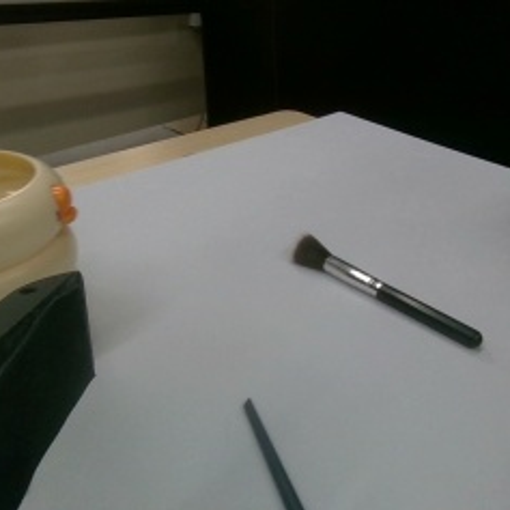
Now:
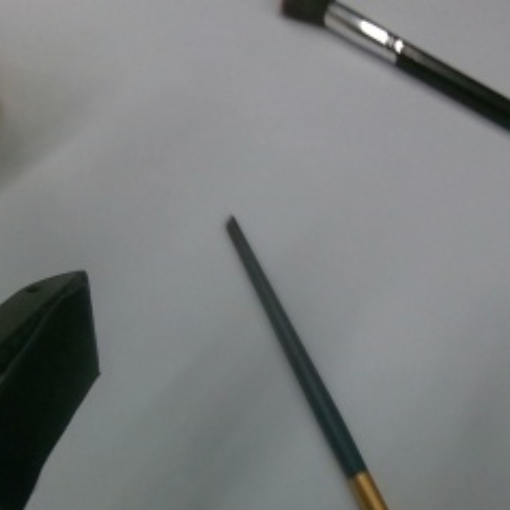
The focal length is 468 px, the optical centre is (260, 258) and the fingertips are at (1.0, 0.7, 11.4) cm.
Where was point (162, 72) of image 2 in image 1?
[204, 296]
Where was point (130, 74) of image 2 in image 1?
[180, 297]
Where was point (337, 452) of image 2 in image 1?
out of view
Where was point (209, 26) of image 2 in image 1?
[240, 268]
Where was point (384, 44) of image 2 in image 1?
[367, 283]
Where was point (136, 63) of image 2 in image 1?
[186, 290]
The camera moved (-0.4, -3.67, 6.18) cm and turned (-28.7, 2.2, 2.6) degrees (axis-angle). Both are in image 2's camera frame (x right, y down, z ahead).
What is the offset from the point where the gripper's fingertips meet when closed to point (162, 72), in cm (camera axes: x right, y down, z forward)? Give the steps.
Same point in image 1: (204, 296)
Lens distortion: small, but there's too little parallax to triangulate reliably
Depth by eye ≈ 23.8 cm
Right of the camera = (x − centre x) × depth ÷ focal length = (162 − 260) × 23.8 ÷ 468 = -5.0 cm
Down from the camera = (y − centre y) × depth ÷ focal length = (72 − 258) × 23.8 ÷ 468 = -9.5 cm
Offset = (right, down, depth) − fingertips = (-5.0, -9.5, 23.8) − (1.0, 0.7, 11.4) = (-6.0, -10.2, 12.4) cm
If I closed now, would that point be between the fingertips? no
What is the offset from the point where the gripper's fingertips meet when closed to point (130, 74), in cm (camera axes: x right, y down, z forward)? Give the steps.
Same point in image 1: (180, 297)
Lens distortion: small, but there's too little parallax to triangulate reliably
Depth by eye ≈ 23.7 cm
Right of the camera = (x − centre x) × depth ÷ focal length = (130 − 260) × 23.7 ÷ 468 = -6.6 cm
Down from the camera = (y − centre y) × depth ÷ focal length = (74 − 258) × 23.7 ÷ 468 = -9.3 cm
Offset = (right, down, depth) − fingertips = (-6.6, -9.3, 23.7) − (1.0, 0.7, 11.4) = (-7.6, -10.0, 12.3) cm
If I closed now, would that point be between the fingertips? no
